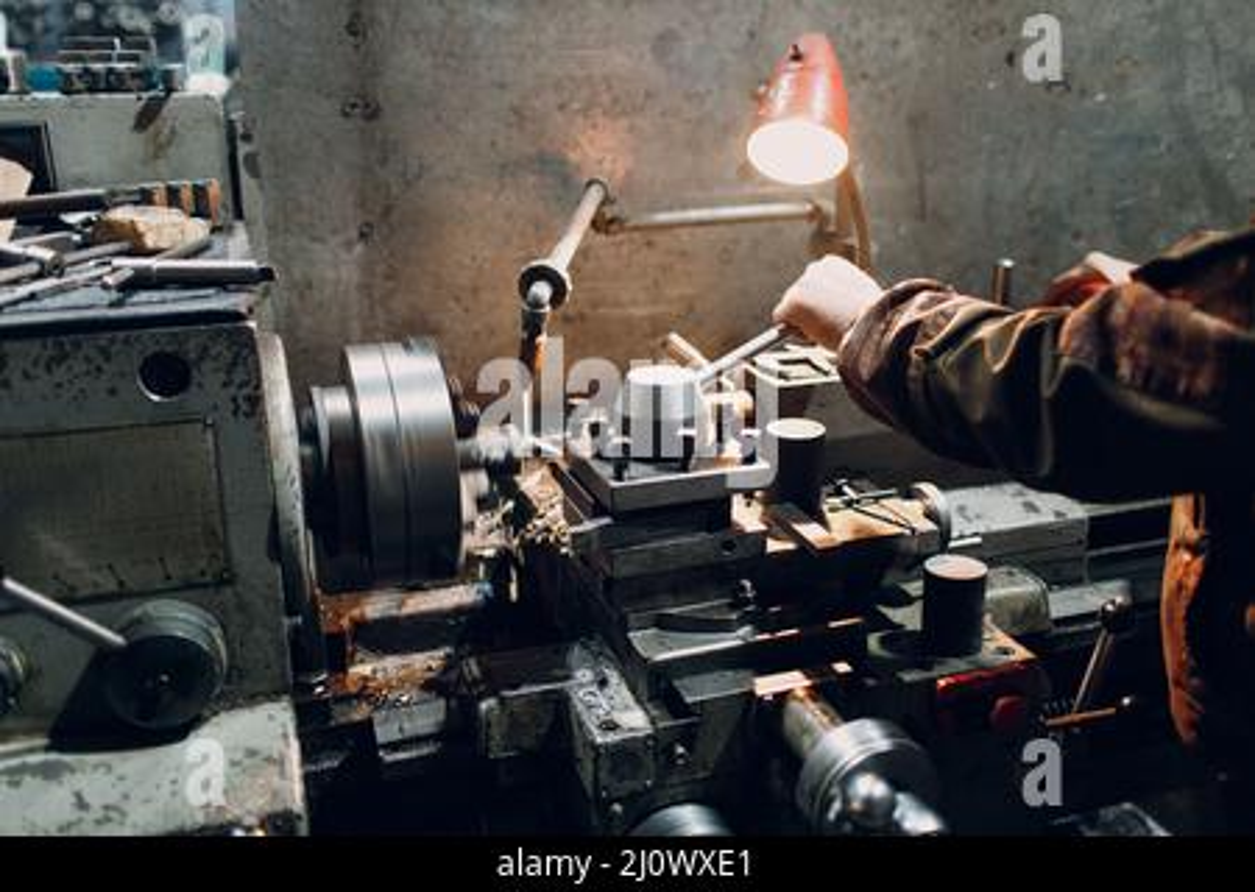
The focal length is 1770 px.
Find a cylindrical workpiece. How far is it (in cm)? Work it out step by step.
Position in the image: (952, 606)
Edges: (952, 656), (955, 556)
Apparent span = sqrt((955 - 952)^2 + (656 - 556)^2) = 100 px
Actual span: about 9.4 cm
Distance from the camera = focal length * actual span / apparent span = 1770 * 9.4 / 100 = 166.4 cm
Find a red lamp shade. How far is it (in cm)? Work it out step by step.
Position in the image: (804, 118)
Edges: (793, 185), (815, 34)
Apparent span = sqrt((815 - 793)^2 + (185 - 34)^2) = 153 px
Actual span: about 16.9 cm
Distance from the camera = focal length * actual span / apparent span = 1770 * 16.9 / 153 = 195.5 cm
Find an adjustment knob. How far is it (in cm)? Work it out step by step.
Position in the image: (165, 667)
Edges: (132, 726), (199, 609)
Apparent span = sqrt((199 - 132)^2 + (726 - 609)^2) = 135 px
Actual span: about 11.5 cm
Distance from the camera = focal length * actual span / apparent span = 1770 * 11.5 / 135 = 150.8 cm
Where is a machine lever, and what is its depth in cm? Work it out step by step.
Position in the image: (1103, 650)
Edges: (1075, 714), (1125, 595)
Apparent span = sqrt((1125 - 1075)^2 + (714 - 595)^2) = 129 px
Actual span: about 13.1 cm
Distance from the camera = focal length * actual span / apparent span = 1770 * 13.1 / 129 = 179.7 cm
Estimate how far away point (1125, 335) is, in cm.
141.1
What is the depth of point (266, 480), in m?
1.53
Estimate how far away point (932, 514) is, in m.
1.75
